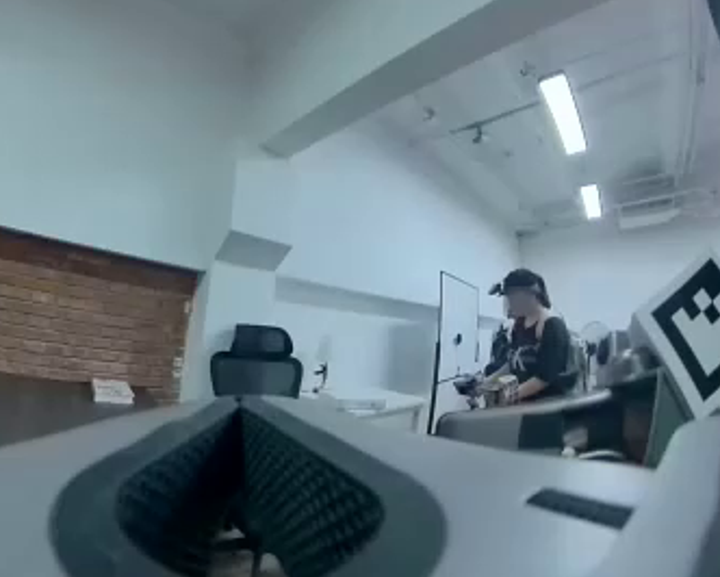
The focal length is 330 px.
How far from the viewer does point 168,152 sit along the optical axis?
133.8 cm

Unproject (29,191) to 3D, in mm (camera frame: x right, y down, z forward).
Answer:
(-1318, -375, 833)

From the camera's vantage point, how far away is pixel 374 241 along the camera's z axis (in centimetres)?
267.7

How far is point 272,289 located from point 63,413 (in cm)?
119.9

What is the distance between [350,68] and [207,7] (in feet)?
4.041

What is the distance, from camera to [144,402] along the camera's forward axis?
3.830ft

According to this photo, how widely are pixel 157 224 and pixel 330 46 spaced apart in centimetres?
118.3

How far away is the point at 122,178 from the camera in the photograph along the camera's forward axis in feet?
3.818

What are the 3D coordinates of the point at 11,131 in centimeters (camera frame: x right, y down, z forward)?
(-140.0, -65.2, 73.6)

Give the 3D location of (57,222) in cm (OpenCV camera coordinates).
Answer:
(-123.0, -25.2, 94.3)

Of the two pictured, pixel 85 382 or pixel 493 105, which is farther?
pixel 493 105

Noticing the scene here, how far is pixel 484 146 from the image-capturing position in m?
3.489

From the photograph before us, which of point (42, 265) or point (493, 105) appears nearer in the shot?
point (42, 265)

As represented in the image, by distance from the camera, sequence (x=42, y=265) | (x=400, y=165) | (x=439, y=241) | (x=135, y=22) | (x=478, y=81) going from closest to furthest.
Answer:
(x=42, y=265) → (x=135, y=22) → (x=478, y=81) → (x=400, y=165) → (x=439, y=241)

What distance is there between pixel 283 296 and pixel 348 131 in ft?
4.802

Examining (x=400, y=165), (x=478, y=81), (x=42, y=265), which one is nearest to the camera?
(x=42, y=265)

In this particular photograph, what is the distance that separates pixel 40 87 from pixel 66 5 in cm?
57.3

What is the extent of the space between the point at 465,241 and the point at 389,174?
1586mm

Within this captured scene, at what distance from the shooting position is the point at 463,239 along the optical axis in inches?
158.44

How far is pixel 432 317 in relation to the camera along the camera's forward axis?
3.564m

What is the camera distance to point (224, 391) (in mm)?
1410

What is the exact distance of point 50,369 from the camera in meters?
1.018
